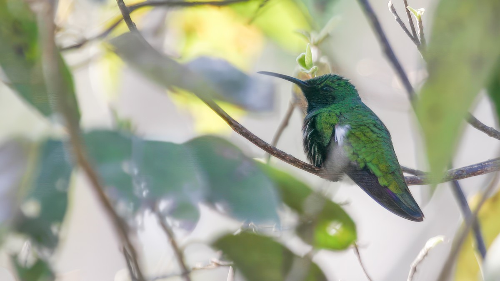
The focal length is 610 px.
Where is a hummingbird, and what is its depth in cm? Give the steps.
Position in the image: (352, 142)
Endpoints: (267, 71), (414, 220)
Span in the image = √((414 − 267)² + (220 − 71)²) = 209 px
True span ≈ 9.5 cm
Depth = focal length × true span / span in the image = 610 × 9.5 / 209 = 27.7 cm
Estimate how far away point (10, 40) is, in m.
0.215
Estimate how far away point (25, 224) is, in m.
0.212
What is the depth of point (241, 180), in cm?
23.3
